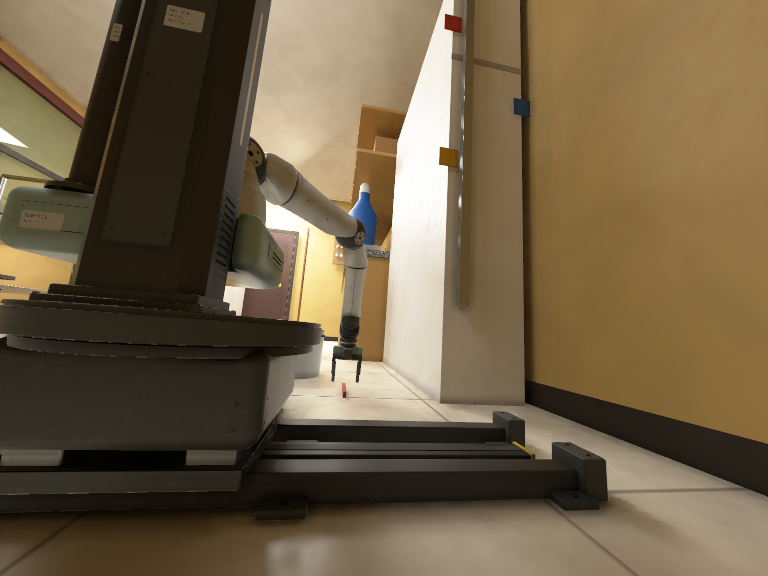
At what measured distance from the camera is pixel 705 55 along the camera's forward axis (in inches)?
24.40

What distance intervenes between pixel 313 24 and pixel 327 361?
301.3 cm

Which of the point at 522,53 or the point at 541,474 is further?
the point at 522,53

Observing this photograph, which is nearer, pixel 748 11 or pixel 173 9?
pixel 173 9

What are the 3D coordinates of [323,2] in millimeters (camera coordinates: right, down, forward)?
(-517, -2441, 2383)

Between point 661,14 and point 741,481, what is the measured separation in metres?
1.082

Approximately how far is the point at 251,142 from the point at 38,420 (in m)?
0.507

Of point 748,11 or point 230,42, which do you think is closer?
point 230,42

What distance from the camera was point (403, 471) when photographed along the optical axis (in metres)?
0.395

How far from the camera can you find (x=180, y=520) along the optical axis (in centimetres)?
32.5

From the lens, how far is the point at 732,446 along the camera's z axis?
52.3 cm

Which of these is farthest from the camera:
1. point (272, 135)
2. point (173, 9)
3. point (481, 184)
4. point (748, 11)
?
point (272, 135)

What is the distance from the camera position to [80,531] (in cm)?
29.8

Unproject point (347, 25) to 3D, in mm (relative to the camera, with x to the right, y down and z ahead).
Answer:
(-334, -2401, 2550)

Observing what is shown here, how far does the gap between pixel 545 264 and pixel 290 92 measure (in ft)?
11.900

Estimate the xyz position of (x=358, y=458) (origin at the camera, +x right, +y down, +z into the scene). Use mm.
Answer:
(-43, 286, 468)

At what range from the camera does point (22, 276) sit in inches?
128.74

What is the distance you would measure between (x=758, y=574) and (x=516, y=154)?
125.9cm

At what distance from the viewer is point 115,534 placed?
0.297m

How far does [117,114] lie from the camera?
340mm

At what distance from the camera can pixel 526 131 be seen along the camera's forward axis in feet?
4.080

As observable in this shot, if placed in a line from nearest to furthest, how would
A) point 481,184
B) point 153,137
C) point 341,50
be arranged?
point 153,137 < point 481,184 < point 341,50

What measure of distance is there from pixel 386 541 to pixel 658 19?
128.4 cm
